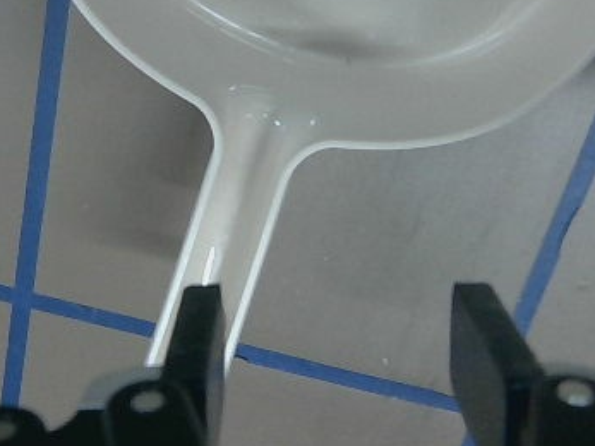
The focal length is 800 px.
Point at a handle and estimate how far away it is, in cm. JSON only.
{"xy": [263, 143], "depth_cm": 28.8}
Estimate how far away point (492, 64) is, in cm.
30.7
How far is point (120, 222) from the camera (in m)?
0.375
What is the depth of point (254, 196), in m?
0.289
